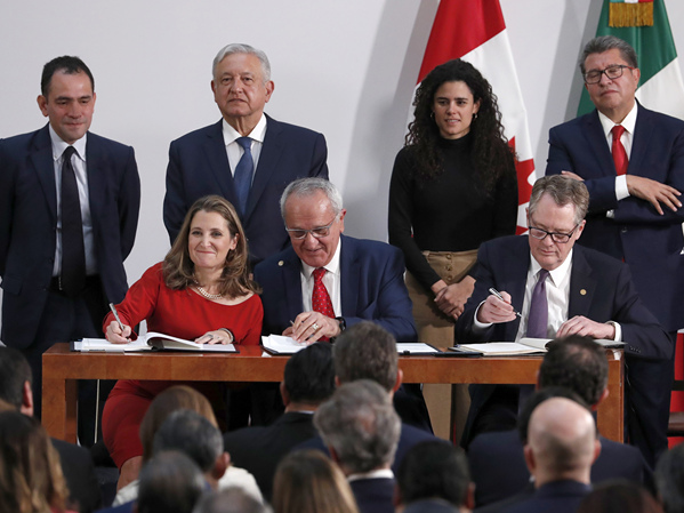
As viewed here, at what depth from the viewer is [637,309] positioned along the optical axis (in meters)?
8.66

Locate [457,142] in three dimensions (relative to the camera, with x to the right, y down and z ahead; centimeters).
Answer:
(57, -57, 1051)

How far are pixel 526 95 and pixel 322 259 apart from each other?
3.75 metres

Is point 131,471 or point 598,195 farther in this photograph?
point 598,195

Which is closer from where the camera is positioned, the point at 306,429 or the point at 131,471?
the point at 306,429

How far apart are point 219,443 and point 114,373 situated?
2.70 m

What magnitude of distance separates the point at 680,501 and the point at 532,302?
436 centimetres

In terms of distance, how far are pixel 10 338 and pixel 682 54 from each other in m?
4.39

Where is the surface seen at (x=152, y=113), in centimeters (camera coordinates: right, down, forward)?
(-111, -83, 1234)

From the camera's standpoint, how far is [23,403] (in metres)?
6.28

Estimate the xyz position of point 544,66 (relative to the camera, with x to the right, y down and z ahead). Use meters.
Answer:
(1.19, -1.12, 12.46)

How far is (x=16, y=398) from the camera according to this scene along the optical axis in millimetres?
6192

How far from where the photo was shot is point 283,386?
20.9 feet

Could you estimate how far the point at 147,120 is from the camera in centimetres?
1236

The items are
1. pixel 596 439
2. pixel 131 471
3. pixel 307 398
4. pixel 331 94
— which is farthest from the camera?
pixel 331 94

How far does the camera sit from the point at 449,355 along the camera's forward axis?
773 cm

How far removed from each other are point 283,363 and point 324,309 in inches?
57.5

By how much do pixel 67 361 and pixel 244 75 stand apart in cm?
290

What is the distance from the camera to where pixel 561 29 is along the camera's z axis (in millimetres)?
12426

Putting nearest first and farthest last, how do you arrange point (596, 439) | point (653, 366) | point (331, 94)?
point (596, 439)
point (653, 366)
point (331, 94)

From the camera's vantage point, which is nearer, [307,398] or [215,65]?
[307,398]

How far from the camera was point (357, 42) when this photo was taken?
1241 centimetres

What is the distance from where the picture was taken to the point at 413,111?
11.2 m
